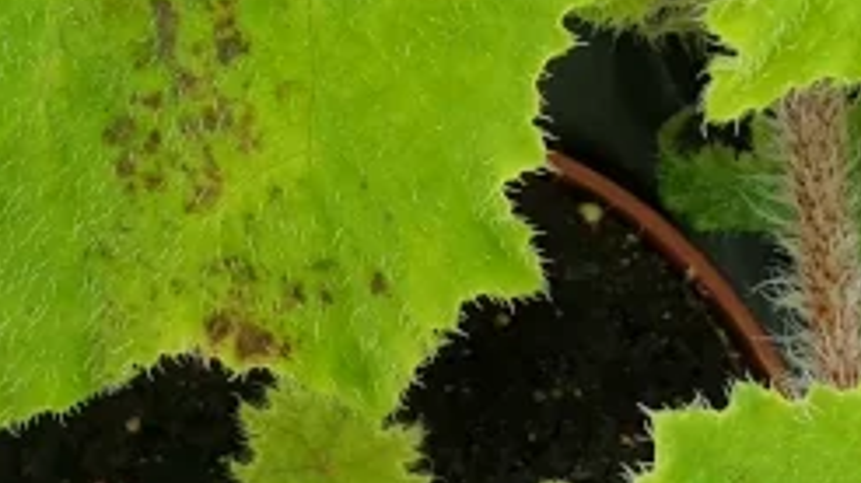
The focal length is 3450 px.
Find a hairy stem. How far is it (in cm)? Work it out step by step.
Pixel: (827, 239)
Edges: (810, 89), (845, 383)
Span in the image = √((845 − 810)² + (383 − 89)²) = 296 px
Actual span ≈ 3.4 cm
Depth = focal length × actual span / span in the image = 3450 × 3.4 / 296 = 39.6 cm
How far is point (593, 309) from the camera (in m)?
0.472
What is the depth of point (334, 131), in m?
0.362
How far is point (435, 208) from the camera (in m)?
0.359
